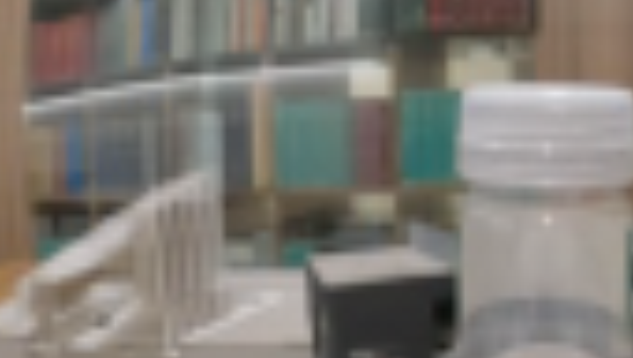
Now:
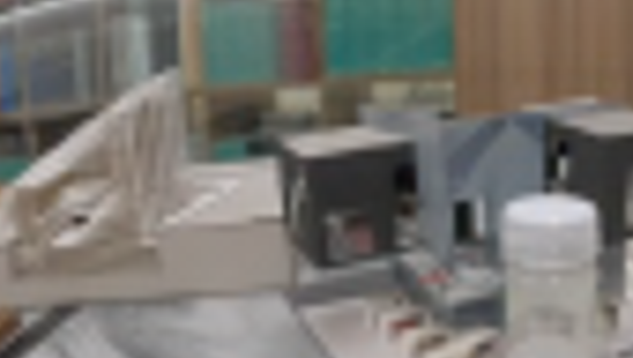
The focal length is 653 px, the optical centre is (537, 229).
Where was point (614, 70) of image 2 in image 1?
out of view
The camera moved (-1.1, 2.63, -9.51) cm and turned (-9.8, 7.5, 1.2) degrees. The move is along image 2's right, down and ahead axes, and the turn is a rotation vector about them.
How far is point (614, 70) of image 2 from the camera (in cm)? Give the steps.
Same point in image 1: out of view, so can't triangulate
Estimated depth ≈ 208.2 cm
